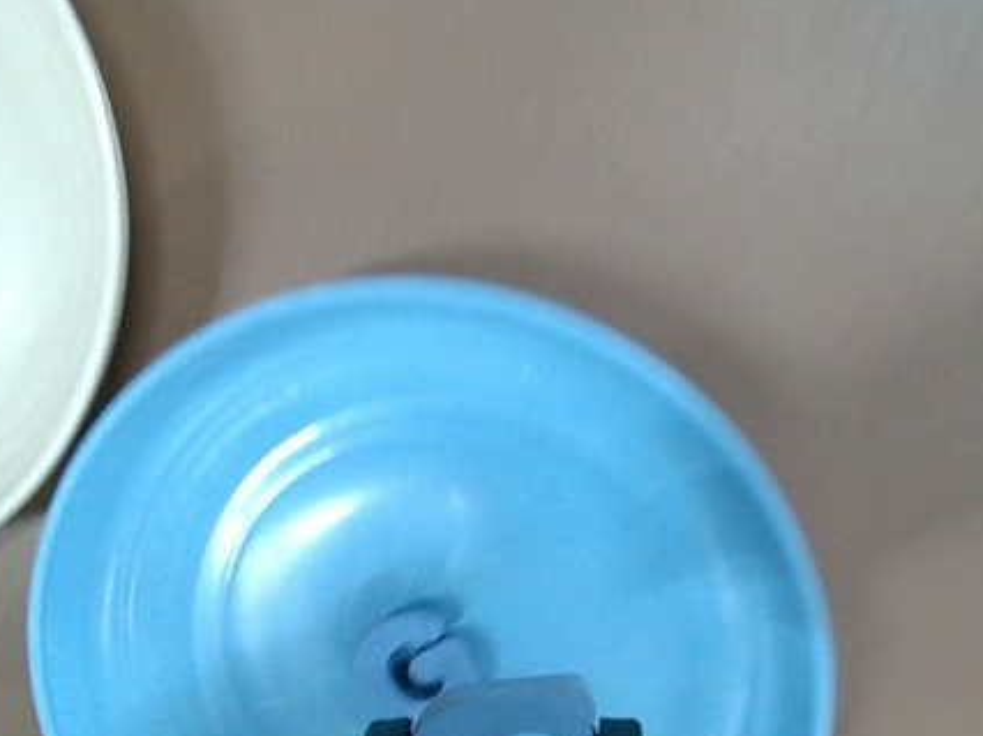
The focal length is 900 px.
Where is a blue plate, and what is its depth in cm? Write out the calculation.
Position in the image: (358, 451)
Edge pixels: (33, 583), (811, 564)
Apparent size = sqrt((811 - 33)**2 + (583 - 564)**2) = 778 px
True size ~ 18.8 cm
Depth = focal length * true size / apparent size = 900 * 18.8 / 778 = 21.7 cm
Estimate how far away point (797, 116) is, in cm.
20.8
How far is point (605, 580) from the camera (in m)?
0.231
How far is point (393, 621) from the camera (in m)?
0.231
